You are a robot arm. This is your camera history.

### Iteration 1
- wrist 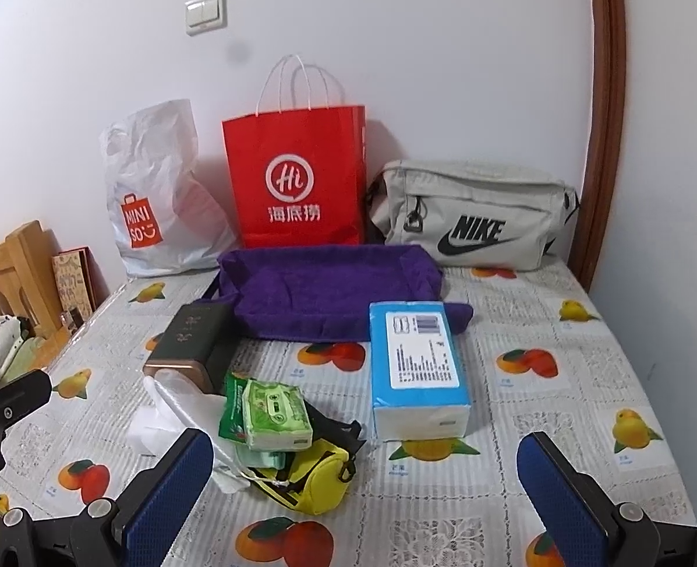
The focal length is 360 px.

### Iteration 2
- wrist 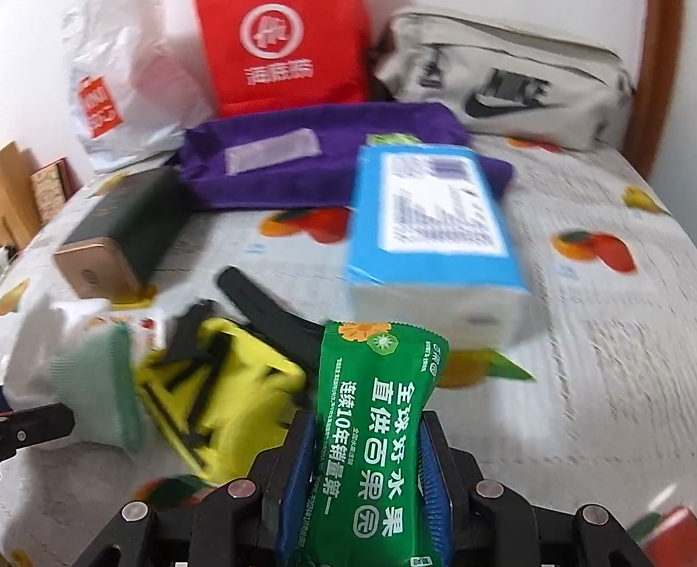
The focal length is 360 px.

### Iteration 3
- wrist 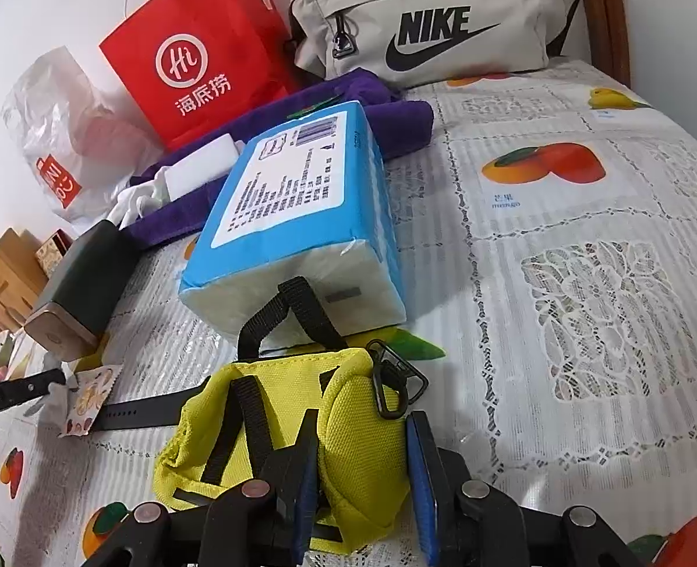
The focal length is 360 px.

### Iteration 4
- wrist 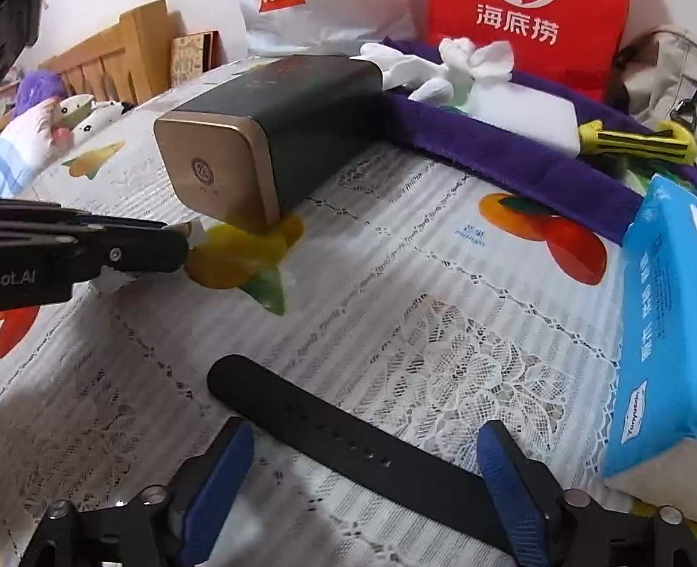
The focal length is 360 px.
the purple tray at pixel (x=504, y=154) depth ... 19.3 centimeters
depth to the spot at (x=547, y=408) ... 11.8 centimeters
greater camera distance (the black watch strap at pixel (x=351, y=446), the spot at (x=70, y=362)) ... the spot at (x=70, y=362)
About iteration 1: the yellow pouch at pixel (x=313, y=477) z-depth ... 25.3 centimeters
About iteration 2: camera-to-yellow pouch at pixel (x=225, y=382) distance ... 17.8 centimeters
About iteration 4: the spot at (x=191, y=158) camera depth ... 16.8 centimeters
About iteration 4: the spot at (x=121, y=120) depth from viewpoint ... 34.1 centimeters
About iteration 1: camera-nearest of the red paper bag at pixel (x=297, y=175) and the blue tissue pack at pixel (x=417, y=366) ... the blue tissue pack
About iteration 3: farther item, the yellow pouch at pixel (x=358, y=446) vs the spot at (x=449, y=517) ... the yellow pouch at pixel (x=358, y=446)
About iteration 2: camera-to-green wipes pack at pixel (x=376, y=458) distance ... 10.0 centimeters
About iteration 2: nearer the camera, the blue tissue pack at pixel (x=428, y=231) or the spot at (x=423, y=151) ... the blue tissue pack at pixel (x=428, y=231)
